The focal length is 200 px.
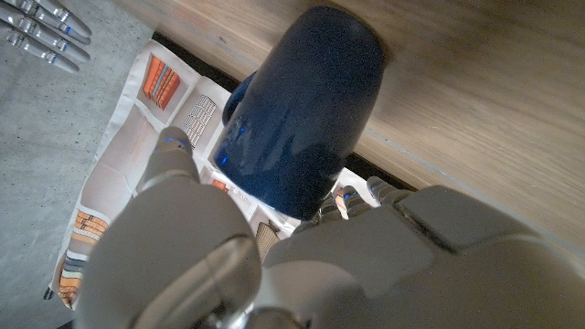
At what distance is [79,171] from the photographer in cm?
82.1

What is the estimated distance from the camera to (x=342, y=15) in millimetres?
102

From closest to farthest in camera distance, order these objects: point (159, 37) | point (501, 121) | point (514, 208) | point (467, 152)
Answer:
point (501, 121) → point (467, 152) → point (514, 208) → point (159, 37)

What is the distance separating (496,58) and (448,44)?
0.062 ft

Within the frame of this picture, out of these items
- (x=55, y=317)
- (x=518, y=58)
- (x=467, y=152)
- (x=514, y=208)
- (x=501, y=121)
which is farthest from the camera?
(x=55, y=317)

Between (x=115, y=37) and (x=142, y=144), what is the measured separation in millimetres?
394

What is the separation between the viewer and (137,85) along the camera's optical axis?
638 millimetres

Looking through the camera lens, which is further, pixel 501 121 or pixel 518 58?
pixel 501 121

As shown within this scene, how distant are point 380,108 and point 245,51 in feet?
0.657

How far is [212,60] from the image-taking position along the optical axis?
1.714 ft

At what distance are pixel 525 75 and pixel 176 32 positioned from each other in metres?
0.589

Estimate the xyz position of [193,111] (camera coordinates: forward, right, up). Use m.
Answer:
(0.566, -0.280, 0.161)

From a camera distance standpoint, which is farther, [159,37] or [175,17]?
[159,37]

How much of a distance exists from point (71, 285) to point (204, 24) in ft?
2.903

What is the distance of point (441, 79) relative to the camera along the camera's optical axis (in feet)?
0.367

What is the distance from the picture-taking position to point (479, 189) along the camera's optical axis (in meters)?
0.227

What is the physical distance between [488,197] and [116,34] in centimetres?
106.9

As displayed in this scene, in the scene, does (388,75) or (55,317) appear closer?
(388,75)

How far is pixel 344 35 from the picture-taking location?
3.93 inches

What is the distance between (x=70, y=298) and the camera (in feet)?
2.185

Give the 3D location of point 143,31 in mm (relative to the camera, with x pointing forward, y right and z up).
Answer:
(766, -565, 498)

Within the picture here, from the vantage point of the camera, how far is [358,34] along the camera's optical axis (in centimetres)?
10.1

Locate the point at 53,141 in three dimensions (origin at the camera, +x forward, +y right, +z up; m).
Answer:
(0.705, -0.835, 0.107)
